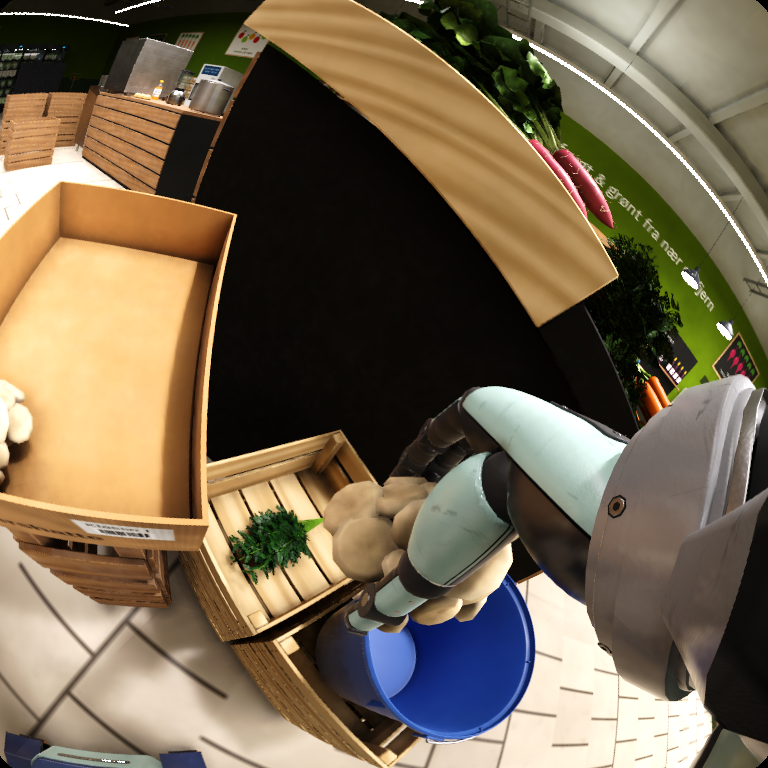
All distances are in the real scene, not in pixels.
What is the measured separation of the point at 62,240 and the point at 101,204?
0.09 metres

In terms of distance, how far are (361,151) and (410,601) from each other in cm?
58.2

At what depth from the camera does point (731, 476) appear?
0.02 m

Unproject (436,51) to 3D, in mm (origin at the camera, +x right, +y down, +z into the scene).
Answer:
(94, -594, 350)

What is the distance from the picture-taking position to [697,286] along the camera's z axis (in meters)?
2.52

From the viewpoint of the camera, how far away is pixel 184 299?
359 millimetres

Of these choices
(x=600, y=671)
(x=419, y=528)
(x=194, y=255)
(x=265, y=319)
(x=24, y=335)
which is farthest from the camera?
(x=600, y=671)

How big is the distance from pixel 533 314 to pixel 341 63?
498 mm

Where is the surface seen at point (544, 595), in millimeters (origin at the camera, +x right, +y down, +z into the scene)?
(821, 1082, 1259)

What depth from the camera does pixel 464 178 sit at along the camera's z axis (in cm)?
36.6

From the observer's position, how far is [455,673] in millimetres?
376

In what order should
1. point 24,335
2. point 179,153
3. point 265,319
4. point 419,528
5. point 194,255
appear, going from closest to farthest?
1. point 419,528
2. point 24,335
3. point 194,255
4. point 265,319
5. point 179,153

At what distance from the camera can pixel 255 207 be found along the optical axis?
54.4cm

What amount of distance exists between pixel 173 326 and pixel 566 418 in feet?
1.32

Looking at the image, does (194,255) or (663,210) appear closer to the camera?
(194,255)

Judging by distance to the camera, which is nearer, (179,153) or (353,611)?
(353,611)

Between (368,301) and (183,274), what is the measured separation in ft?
1.03

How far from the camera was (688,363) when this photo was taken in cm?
359.7

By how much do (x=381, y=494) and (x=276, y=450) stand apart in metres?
0.42

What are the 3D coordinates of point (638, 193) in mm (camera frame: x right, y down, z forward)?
(3603, -2697, 2980)

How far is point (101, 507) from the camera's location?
0.606 feet

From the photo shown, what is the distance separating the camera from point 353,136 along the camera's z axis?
0.43m

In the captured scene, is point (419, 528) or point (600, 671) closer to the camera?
point (419, 528)
